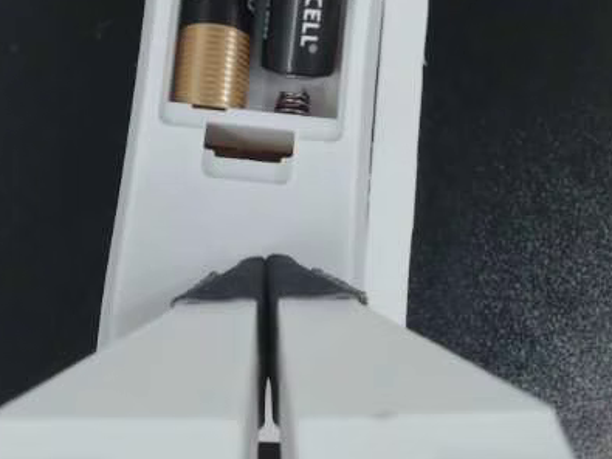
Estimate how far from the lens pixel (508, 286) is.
Its depth is about 20.7 centimeters.
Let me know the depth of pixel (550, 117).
21.2 centimeters from the camera.
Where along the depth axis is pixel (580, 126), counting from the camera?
Depth: 21.2 centimeters.
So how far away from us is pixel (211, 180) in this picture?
The depth is 17.6 centimeters.
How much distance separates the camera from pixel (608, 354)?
Around 20.6 centimeters.
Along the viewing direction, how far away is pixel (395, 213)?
Pixel (395, 213) sits about 20.8 centimeters away.
